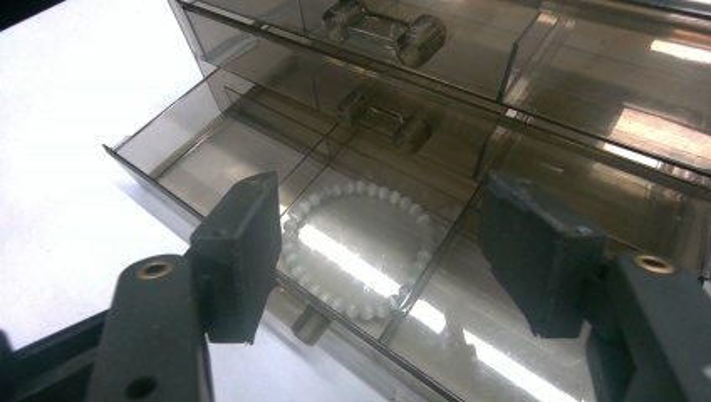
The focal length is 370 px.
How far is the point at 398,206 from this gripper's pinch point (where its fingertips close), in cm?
5.8

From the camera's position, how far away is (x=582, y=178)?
0.10m

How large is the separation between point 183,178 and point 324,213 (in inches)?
3.07

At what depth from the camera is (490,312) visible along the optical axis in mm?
141

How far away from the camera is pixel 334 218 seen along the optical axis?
0.17m

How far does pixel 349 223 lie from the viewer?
0.17m

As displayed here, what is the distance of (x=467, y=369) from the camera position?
13.0 centimetres

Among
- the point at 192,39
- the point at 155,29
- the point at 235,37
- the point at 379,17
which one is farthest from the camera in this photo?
the point at 155,29

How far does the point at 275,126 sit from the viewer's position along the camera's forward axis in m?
0.20

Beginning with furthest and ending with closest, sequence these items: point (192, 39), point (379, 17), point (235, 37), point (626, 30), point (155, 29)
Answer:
point (155, 29)
point (192, 39)
point (235, 37)
point (379, 17)
point (626, 30)

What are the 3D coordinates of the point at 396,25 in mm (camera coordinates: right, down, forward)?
(12, -49, 102)

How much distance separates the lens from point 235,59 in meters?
0.17

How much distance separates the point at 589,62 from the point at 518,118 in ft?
0.07

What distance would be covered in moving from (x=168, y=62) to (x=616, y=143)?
10.44 inches

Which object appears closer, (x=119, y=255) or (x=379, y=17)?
(x=379, y=17)

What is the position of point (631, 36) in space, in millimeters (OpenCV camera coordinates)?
(57, -34, 75)

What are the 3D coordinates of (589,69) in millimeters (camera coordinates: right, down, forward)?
(54, -30, 84)

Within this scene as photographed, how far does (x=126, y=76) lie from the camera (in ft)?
0.81

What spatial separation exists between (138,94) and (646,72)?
0.26m

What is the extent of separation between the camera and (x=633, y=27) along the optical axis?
0.243 feet

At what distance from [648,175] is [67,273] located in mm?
221

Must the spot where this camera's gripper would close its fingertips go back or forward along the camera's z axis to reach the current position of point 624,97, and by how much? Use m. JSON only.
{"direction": "back", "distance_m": 0.029}

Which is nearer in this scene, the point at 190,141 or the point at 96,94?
the point at 190,141

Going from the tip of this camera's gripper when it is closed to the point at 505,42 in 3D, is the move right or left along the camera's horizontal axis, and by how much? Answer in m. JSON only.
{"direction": "right", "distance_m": 0.029}

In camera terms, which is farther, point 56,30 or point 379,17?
point 56,30

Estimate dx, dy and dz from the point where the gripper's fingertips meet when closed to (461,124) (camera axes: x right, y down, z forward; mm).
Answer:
(25, -31, 4)

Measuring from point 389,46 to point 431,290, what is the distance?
94mm
